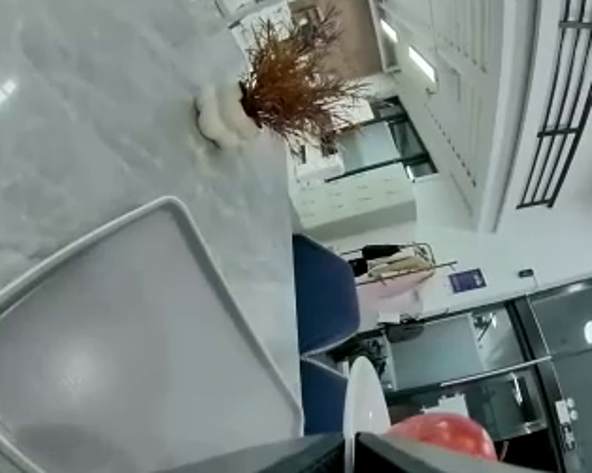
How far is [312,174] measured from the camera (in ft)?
15.59

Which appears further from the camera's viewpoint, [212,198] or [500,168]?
[500,168]

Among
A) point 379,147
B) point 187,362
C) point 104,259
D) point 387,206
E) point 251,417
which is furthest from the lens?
point 379,147

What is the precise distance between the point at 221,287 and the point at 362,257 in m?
3.25

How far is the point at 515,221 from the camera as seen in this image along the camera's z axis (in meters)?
3.33

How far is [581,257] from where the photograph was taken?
2654 mm

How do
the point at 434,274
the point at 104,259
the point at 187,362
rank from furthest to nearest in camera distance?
the point at 434,274 > the point at 187,362 > the point at 104,259

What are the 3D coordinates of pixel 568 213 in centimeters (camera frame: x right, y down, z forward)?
(382.1, -53.2, 303.4)

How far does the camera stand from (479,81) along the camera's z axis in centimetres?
261.6

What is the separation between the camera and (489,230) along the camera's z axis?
3.42 m

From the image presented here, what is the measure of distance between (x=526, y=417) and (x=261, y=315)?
363.8 cm

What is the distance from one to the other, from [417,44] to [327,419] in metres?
5.20

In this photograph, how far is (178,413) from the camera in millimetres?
228

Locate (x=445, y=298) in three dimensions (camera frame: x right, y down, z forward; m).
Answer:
(1.832, 0.722, 3.124)

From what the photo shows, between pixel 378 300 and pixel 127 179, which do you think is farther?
pixel 378 300

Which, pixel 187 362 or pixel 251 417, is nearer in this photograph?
pixel 187 362

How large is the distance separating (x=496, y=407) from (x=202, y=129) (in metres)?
3.73

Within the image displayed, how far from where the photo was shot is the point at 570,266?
2.67 meters

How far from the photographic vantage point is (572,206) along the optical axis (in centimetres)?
306.3

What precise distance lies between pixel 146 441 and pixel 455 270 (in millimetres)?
3789

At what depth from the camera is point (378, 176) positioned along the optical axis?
4.19m

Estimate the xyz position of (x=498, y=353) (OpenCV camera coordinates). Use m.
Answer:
(2.479, 1.369, 2.741)

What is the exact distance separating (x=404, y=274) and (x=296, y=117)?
9.511 feet
